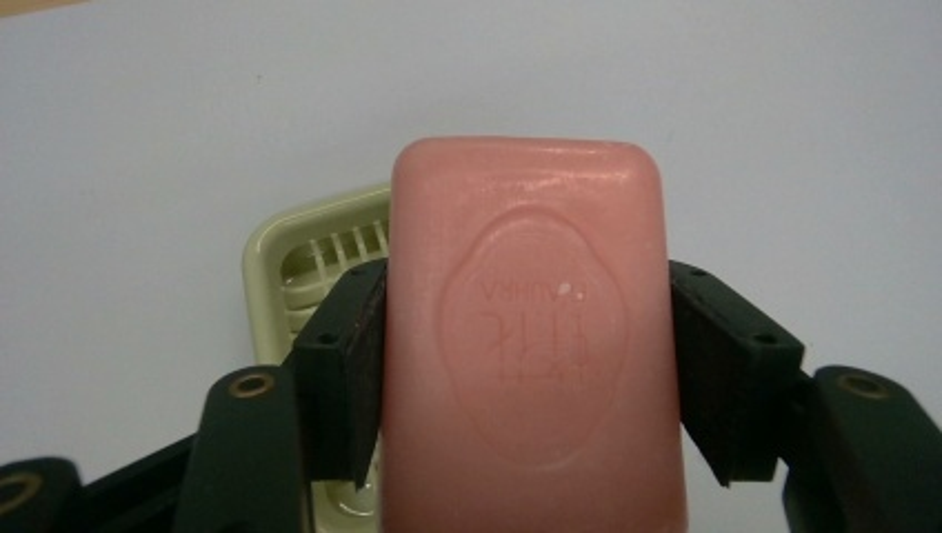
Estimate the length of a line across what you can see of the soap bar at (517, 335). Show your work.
True size ≈ 4.8 cm
Endpoints: (387, 335), (669, 335)
Size in the image = 669 − 387 = 282 px
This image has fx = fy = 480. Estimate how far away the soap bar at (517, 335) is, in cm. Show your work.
Distance = focal length × true size ÷ size in the image = 480 × 4.8 ÷ 282 = 8.2 cm
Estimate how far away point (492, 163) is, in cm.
8.5
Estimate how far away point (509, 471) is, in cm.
7.5
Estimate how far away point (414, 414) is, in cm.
7.7
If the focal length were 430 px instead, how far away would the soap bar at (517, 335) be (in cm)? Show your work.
Distance = focal length × true size ÷ size in the image = 430 × 4.8 ÷ 282 = 7.3 cm
